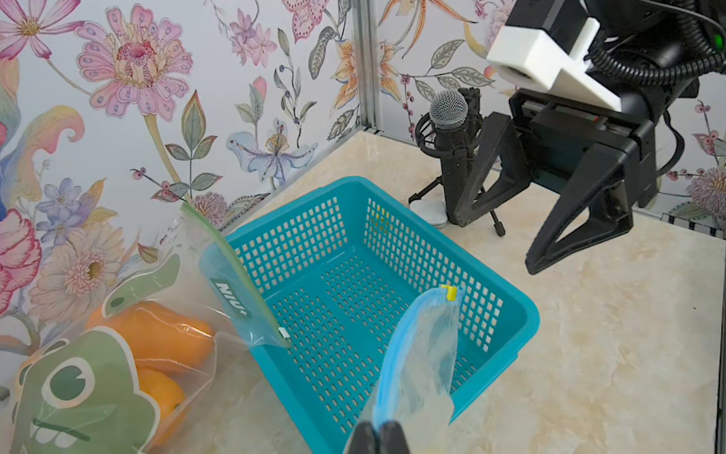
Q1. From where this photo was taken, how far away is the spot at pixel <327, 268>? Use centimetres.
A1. 65.3 centimetres

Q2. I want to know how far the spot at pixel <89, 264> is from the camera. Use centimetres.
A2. 59.8 centimetres

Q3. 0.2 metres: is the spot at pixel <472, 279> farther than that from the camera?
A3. yes

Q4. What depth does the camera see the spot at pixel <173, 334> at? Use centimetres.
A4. 46.3 centimetres

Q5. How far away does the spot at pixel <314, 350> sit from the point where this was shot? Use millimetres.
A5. 551 millimetres

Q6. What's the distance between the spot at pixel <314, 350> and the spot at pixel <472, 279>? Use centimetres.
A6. 21.5 centimetres

